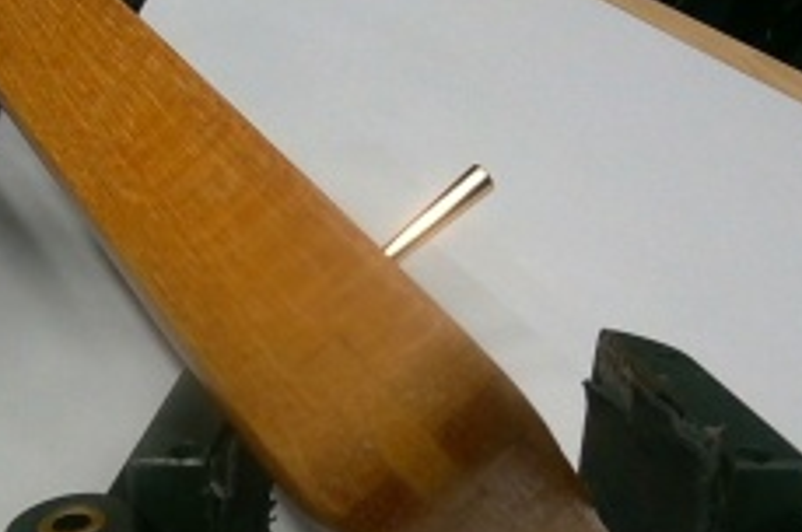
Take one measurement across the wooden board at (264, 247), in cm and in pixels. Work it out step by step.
Physical size ≈ 2.3 cm
Endpoints: (172, 340), (318, 194)
Apparent size = sqrt((318 - 172)^2 + (340 - 194)^2) = 206 px
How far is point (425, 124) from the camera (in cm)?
29.9
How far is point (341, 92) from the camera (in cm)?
31.0
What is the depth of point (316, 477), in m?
0.073
